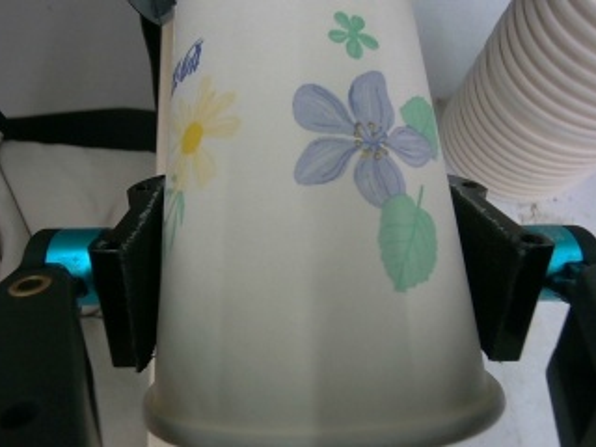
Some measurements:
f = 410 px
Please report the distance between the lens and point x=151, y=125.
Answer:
43.9 cm
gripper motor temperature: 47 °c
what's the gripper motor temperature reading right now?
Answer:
the gripper motor is at 47 °c.
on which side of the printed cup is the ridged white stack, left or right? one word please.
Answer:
right
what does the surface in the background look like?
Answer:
it's a pale, whitish surface with a few scuffs or specks on it.
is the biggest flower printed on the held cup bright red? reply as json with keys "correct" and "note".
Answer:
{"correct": false, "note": "the biggest flower is a bluish purple, not bright red"}
